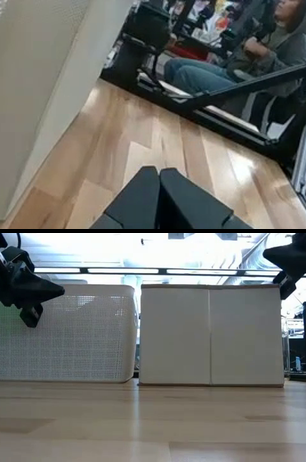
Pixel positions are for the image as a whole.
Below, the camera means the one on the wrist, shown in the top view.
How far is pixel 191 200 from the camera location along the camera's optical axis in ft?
0.266

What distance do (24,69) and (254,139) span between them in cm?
58.7

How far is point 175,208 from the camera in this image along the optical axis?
7.9 centimetres

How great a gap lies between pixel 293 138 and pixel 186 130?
22.4cm

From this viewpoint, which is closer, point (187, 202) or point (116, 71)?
point (187, 202)

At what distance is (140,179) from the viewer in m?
0.092

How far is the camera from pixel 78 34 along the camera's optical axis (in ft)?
0.781

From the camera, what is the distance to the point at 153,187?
0.089 m

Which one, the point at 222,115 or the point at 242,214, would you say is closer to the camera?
the point at 242,214

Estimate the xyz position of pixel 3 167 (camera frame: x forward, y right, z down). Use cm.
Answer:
(27.3, -11.4, 4.0)

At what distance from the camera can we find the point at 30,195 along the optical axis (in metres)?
0.346

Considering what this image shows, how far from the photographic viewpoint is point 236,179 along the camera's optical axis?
59.5cm

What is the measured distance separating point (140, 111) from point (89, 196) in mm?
281

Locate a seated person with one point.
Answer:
(291, 50)

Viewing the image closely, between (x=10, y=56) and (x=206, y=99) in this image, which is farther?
(x=206, y=99)

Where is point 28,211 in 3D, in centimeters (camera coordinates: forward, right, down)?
(32.6, -11.4, 8.8)

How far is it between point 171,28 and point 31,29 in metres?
0.451

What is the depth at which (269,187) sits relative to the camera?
627 millimetres
